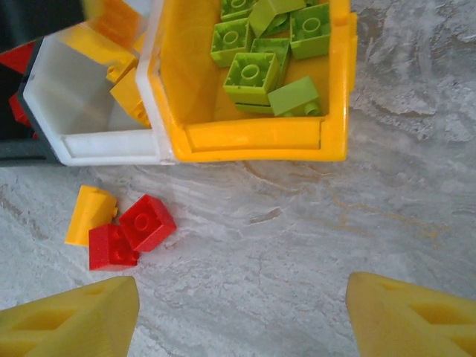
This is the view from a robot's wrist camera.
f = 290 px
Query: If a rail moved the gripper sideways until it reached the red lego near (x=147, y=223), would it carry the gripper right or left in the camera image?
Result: left
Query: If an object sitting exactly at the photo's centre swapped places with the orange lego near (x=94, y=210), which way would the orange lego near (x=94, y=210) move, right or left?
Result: right
